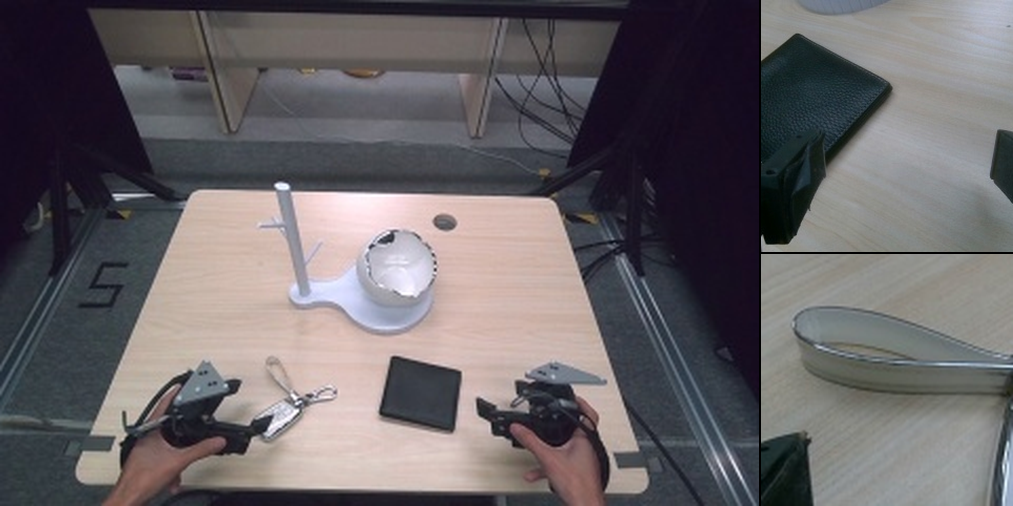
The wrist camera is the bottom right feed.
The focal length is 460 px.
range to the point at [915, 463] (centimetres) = 14.0
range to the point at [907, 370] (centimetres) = 14.8
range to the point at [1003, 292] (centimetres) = 18.6
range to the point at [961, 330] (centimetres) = 17.4
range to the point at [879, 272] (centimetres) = 19.4
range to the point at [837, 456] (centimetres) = 14.3
